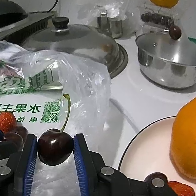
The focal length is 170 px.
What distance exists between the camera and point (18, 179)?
2.66 inches

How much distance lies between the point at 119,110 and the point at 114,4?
348 millimetres

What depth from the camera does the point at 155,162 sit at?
0.623ft

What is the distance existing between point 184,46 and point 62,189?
35.8 centimetres

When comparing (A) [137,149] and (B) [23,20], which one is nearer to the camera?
(A) [137,149]

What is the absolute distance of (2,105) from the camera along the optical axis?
276 millimetres

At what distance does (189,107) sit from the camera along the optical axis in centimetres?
16.3

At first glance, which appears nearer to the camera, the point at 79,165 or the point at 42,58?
the point at 79,165

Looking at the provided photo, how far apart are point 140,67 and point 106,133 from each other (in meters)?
0.208

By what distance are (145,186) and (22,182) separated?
60 mm

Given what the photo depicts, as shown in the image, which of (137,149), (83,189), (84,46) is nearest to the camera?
(83,189)

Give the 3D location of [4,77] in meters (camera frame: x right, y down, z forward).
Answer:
(-0.193, -0.042, 0.313)

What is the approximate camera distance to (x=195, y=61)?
0.317 metres

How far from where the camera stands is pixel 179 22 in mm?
509

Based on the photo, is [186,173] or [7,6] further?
[7,6]

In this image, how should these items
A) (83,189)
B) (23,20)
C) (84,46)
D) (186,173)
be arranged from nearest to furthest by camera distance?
(83,189)
(186,173)
(84,46)
(23,20)

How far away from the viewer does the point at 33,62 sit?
9.53 inches

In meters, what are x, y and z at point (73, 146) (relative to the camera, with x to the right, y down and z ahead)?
(-0.017, 0.036, 0.119)

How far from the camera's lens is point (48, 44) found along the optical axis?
35.3cm

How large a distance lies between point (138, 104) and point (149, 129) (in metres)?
0.090

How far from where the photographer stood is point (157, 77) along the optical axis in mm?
316

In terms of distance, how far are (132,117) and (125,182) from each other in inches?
7.71

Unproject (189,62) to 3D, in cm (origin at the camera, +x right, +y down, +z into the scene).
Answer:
(20.6, -7.4, 32.9)
